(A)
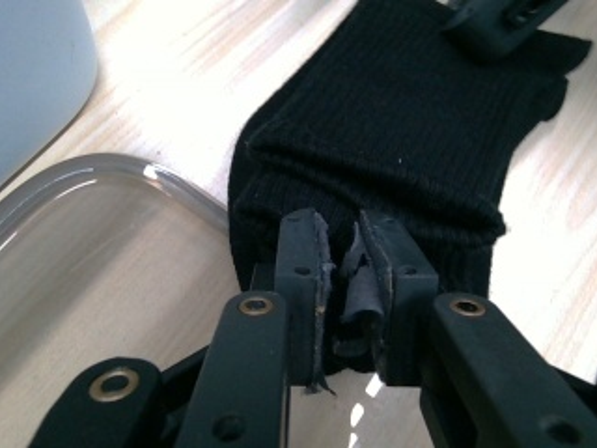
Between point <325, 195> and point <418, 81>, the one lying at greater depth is point <418, 81>.
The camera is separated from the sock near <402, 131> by fourteen centimetres.
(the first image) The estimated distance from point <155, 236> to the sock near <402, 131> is nine centimetres.
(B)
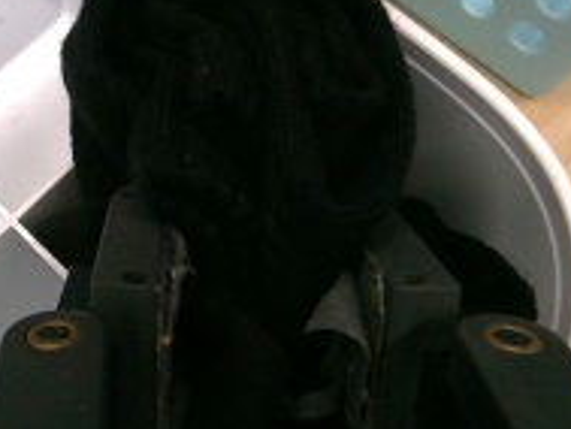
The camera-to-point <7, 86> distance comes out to eighteen centimetres.
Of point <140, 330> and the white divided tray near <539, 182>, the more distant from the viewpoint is the white divided tray near <539, 182>.
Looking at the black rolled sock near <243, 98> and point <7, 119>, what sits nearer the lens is the black rolled sock near <243, 98>.
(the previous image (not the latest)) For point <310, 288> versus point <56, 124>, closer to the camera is point <310, 288>.
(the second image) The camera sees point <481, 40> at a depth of eighteen centimetres.
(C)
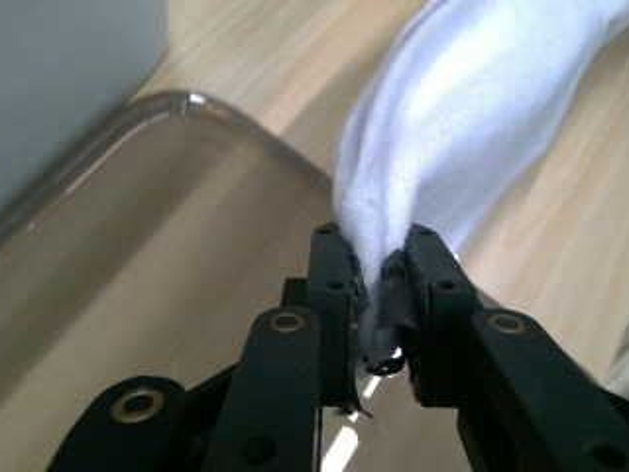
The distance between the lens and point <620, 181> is twenty centimetres.
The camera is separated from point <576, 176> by twenty centimetres.
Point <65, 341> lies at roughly fourteen centimetres from the camera.
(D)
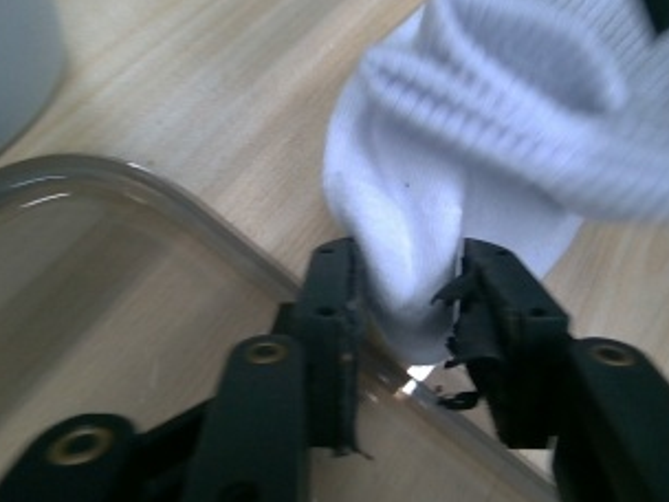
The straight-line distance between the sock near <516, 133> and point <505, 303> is three centimetres.
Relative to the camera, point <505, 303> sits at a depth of seven centimetres.
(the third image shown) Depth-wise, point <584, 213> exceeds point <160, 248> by four centimetres.
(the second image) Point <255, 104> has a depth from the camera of eight centimetres.
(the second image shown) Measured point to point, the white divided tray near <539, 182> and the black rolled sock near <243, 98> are five centimetres apart.
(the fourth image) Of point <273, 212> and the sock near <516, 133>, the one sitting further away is point <273, 212>.
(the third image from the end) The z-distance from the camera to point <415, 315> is eight centimetres.
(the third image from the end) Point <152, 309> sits seven centimetres from the camera.
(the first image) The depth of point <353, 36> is sixteen centimetres.
